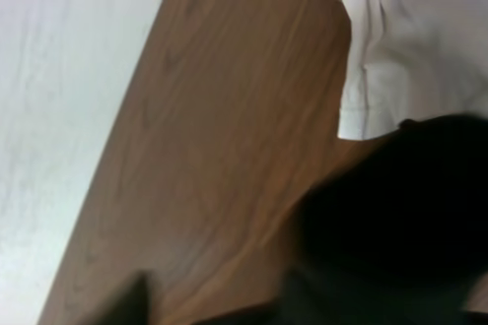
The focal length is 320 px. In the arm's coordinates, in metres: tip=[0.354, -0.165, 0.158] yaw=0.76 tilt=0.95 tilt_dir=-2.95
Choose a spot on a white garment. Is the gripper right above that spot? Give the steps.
White garment: at (439, 54)
Where the gripper would land: (413, 235)
Offset right in the image ~ 0.020 m
Offset up in the image ~ 0.105 m
Image right, in the arm's axes = (cos(yaw), sin(yaw)) = (cos(0.76), sin(0.76)) = (0.725, 0.689)
Image up, in the arm's axes = (-sin(yaw), cos(yaw)) = (-0.689, 0.725)
Move = offset right * image right + offset up * image up = 0.020 * (0.725, 0.689) + 0.105 * (-0.689, 0.725) = (-0.058, 0.090) m
Target = tip + move = (0.354, -0.165) + (-0.058, 0.090) = (0.296, -0.075) m
Distance to move = sqrt((-0.058)**2 + 0.090**2) = 0.107 m
Lined up (within 0.02 m)? 0.107 >= 0.02, so no
